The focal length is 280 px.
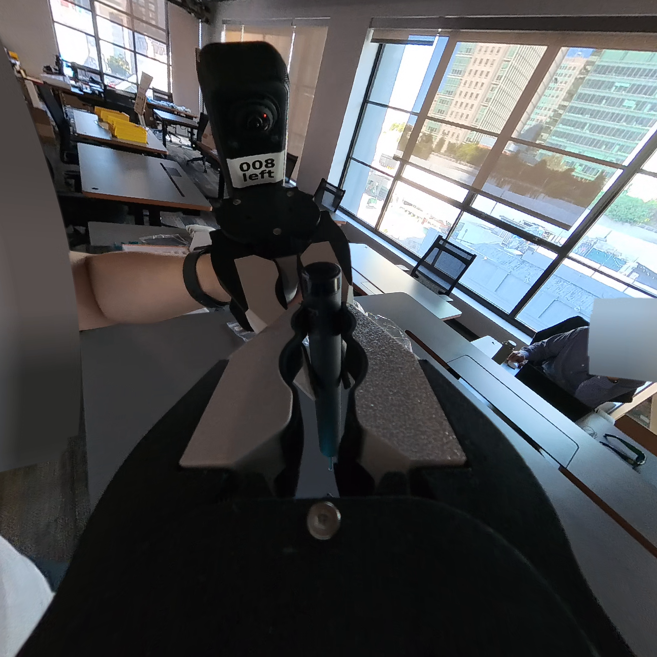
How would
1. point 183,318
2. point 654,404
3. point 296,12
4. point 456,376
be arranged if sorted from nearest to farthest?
point 183,318
point 456,376
point 654,404
point 296,12

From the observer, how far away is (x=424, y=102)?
3656 mm

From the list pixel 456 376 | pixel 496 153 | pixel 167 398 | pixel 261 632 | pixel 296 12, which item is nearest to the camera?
pixel 261 632

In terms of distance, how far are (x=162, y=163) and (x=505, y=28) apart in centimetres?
359.9

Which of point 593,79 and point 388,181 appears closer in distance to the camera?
point 593,79

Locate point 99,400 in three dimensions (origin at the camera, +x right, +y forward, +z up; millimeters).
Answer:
(-266, 321, -84)

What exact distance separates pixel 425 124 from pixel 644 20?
2015 mm

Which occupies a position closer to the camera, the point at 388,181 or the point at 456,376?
the point at 456,376

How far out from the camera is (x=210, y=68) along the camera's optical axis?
0.131 metres

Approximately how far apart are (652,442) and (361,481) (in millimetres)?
3018

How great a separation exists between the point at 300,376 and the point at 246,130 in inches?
5.63

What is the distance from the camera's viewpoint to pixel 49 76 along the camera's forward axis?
4.340m

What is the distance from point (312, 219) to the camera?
0.197 m

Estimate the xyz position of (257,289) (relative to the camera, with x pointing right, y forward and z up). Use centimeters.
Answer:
(-4.4, 16.8, 2.4)

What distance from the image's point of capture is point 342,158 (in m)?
4.800

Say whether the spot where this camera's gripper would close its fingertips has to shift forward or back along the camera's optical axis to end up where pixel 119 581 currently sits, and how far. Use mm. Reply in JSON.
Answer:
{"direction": "back", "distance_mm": 110}

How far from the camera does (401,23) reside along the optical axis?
3.447 meters

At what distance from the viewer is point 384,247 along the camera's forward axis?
4.251 meters

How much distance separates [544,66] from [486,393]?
152.83 inches

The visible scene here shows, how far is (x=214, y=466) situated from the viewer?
0.207ft

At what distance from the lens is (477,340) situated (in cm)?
187.6

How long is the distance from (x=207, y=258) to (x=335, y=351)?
0.700ft

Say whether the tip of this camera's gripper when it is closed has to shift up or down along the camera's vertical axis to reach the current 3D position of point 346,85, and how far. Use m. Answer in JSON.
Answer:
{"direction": "up", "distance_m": 3.700}

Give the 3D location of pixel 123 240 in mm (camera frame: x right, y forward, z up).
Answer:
(-1093, 1468, 471)

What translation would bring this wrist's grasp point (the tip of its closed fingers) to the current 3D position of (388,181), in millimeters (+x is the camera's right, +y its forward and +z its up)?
(946, 4157, 2290)

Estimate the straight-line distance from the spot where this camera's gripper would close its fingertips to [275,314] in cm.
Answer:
3.1

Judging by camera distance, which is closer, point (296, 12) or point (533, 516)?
point (533, 516)
